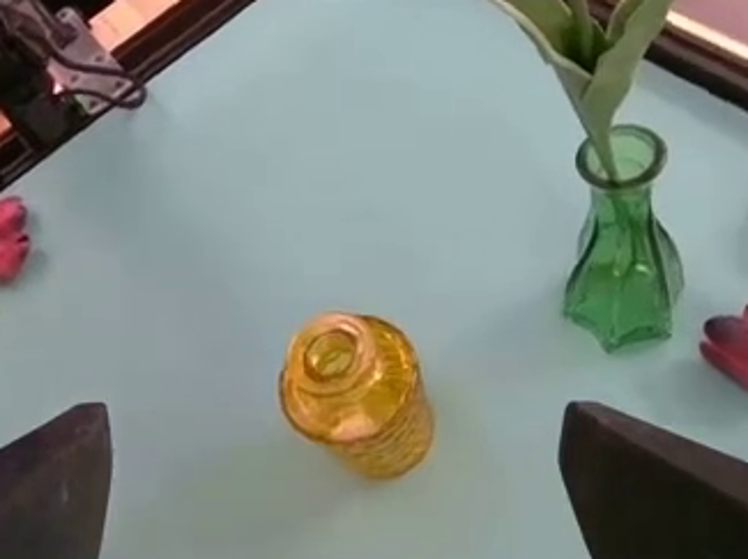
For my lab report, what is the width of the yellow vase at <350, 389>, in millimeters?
66 mm
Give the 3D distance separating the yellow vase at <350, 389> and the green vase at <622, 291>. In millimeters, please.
151 mm
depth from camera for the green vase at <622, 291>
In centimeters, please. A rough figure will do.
38 cm
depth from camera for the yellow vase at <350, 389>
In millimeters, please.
353 mm
